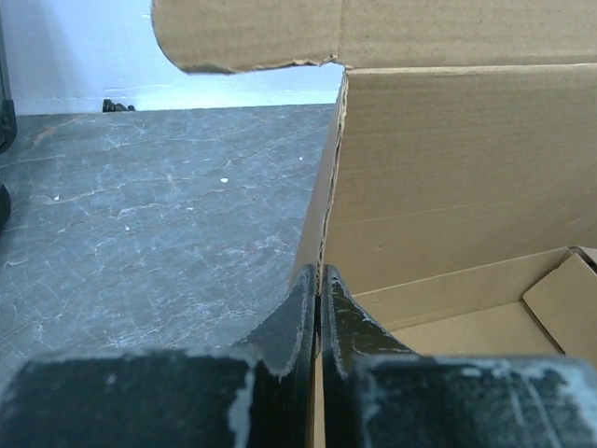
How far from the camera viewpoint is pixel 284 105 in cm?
56.8

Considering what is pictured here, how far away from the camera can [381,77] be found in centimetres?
12.0

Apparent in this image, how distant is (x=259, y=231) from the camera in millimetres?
393

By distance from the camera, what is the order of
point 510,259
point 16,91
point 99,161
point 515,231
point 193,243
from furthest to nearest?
point 16,91 → point 99,161 → point 193,243 → point 510,259 → point 515,231

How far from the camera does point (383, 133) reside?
0.143 metres

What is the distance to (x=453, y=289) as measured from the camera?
30.9 centimetres

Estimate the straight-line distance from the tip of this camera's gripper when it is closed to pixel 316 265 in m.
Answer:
0.011

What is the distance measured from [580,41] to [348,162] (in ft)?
0.298

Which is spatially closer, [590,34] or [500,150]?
[590,34]

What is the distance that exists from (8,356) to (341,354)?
30.5 centimetres

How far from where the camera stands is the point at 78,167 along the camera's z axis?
430 mm

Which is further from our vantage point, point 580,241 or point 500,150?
point 580,241

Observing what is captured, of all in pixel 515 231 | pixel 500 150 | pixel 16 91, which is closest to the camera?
pixel 500 150

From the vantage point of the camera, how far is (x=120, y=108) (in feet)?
1.714

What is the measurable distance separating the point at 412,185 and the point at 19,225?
13.85 inches

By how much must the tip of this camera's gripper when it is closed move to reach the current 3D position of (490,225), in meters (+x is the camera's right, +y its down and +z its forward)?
(0.108, -0.018, 0.087)

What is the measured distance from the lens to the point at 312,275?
0.128 m

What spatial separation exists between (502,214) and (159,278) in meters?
0.266

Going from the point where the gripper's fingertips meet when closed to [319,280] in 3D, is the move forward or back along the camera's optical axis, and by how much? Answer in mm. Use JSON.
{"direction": "back", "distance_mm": 22}

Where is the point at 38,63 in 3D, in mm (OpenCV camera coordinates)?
(-296, -183, 478)

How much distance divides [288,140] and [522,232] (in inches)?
12.43

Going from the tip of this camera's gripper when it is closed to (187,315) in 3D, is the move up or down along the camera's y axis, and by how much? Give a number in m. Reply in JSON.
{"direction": "down", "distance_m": 0.052}

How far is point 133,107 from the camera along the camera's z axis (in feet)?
1.744

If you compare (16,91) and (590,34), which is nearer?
(590,34)

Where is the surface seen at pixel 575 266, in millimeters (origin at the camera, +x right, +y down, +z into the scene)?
(225, 35, 311)

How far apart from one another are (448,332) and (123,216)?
1.022 ft

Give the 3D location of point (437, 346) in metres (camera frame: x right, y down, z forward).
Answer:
(0.113, 0.100, 0.320)
